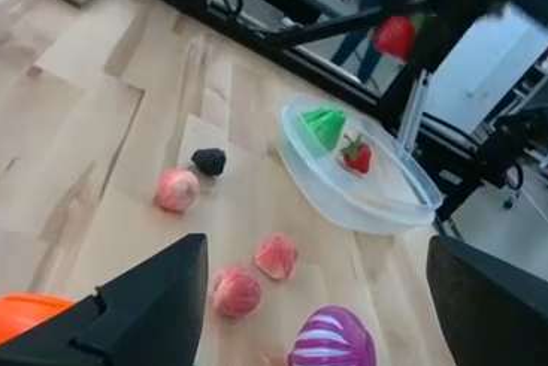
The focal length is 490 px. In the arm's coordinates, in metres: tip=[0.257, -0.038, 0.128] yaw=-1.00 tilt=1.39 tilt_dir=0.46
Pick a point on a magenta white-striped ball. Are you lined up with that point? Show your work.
Magenta white-striped ball: pixel (333, 360)
Spot straight below the gripper: below the picture
Error right in the picture ≈ 0.096 m
Error up in the picture ≈ 0.085 m
Picture right, in the arm's axes = (cos(yaw), sin(yaw)) = (cos(-1.00), sin(-1.00)) = (0.540, -0.841)
Picture up, in the arm's axes = (-sin(yaw), cos(yaw)) = (0.841, 0.540)
Move = error right * picture right + error up * picture up = 0.096 * (0.540, -0.841) + 0.085 * (0.841, 0.540) = (0.123, -0.035) m
Goal = tip + move = (0.257, -0.038) + (0.123, -0.035) = (0.380, -0.073) m
Length of the move = sqrt(0.123^2 + (-0.035)^2) = 0.128 m
Lined up (within 0.02 m)? 0.128 >= 0.02, so no
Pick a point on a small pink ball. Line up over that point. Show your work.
Small pink ball: pixel (236, 290)
Spot straight below the gripper: below the picture
Error right in the picture ≈ 0.042 m
Error up in the picture ≈ 0.125 m
Picture right, in the arm's axes = (cos(yaw), sin(yaw)) = (cos(-1.00), sin(-1.00)) = (0.540, -0.841)
Picture up, in the arm's axes = (-sin(yaw), cos(yaw)) = (0.841, 0.540)
Move = error right * picture right + error up * picture up = 0.042 * (0.540, -0.841) + 0.125 * (0.841, 0.540) = (0.128, 0.032) m
Goal = tip + move = (0.257, -0.038) + (0.128, 0.032) = (0.385, -0.006) m
Length of the move = sqrt(0.128^2 + 0.032^2) = 0.132 m
Lined up already (within 0.02 m)? 0.132 >= 0.02, so no
